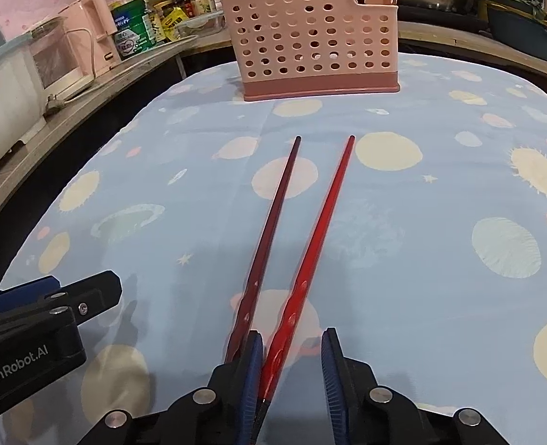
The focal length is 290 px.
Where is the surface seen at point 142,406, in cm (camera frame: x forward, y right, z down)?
(11.4, -6.7, 8.6)

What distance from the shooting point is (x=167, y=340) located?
0.14 meters

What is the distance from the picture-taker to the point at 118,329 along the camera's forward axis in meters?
0.15

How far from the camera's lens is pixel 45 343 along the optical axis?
6.7cm

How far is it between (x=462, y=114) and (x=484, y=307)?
219mm

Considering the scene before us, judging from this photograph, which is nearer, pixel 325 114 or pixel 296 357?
pixel 296 357

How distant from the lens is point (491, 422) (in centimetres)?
7.5

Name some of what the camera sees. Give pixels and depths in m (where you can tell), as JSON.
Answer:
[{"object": "green basin", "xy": [525, 37]}, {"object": "pink perforated utensil holder", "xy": [315, 37], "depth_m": 0.269}]

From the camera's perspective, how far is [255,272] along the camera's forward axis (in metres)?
0.15

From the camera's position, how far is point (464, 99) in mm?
270

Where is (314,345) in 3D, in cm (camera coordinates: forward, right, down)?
(12.1, 1.8, 5.4)

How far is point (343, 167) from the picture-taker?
0.667 feet

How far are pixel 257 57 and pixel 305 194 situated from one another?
20.5cm

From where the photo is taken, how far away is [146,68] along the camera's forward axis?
0.47 meters

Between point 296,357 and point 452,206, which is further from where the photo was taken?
point 452,206

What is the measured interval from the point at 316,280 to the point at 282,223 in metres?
0.05

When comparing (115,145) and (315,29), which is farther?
(115,145)

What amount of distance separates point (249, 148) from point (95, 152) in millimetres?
469
